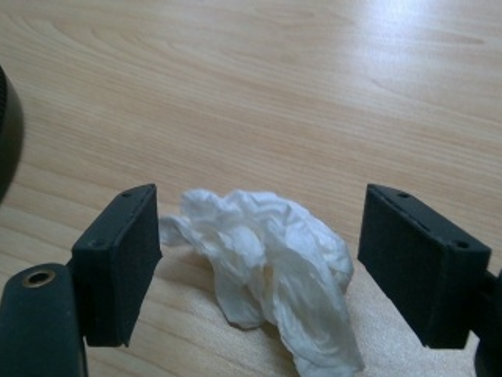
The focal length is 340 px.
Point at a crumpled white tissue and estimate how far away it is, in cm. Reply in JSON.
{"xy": [267, 253], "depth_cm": 9.2}
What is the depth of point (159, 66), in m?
0.19
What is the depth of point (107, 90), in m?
0.18
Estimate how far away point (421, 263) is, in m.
0.07
